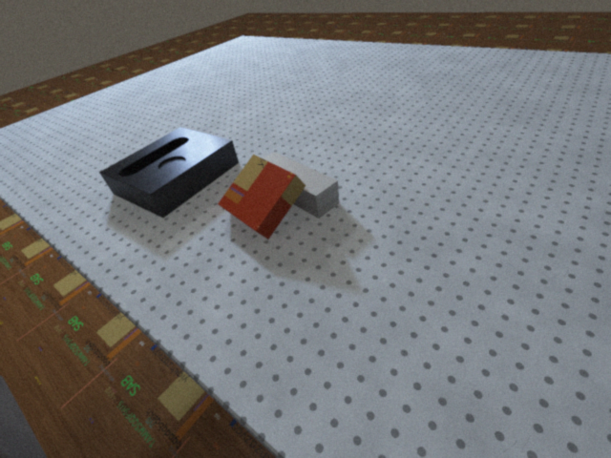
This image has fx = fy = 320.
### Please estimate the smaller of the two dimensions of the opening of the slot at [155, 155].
3.4 cm.

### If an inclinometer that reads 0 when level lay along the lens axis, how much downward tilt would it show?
42°.

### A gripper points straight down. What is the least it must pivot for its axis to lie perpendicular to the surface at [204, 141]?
0°.

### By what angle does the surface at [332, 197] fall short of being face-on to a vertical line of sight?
90°.

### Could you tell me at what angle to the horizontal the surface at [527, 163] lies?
0°.

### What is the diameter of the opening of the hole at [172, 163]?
4.1 cm.

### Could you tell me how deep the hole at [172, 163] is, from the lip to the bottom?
0.4 cm.

